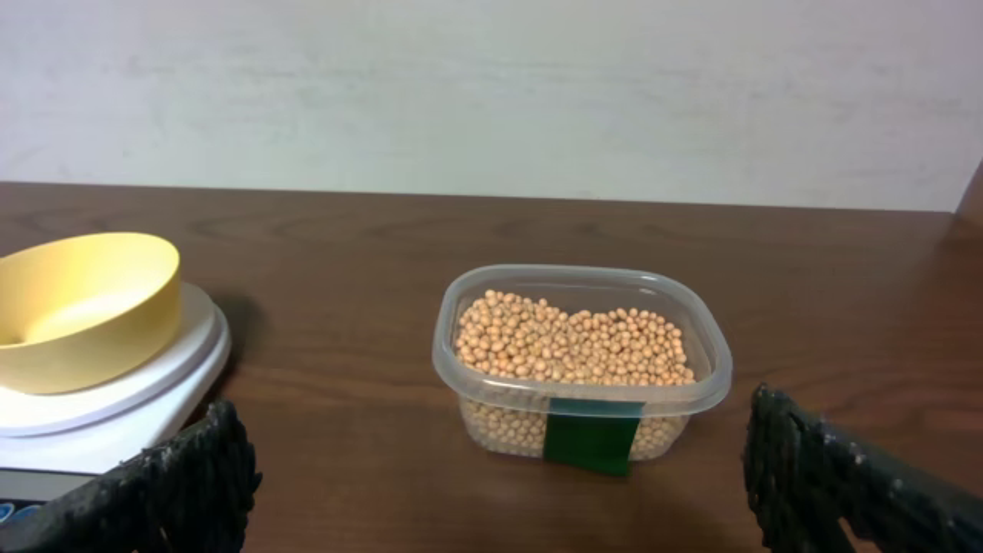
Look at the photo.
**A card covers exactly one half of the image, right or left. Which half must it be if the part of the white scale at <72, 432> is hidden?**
left

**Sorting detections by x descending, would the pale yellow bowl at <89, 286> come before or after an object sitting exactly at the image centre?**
after

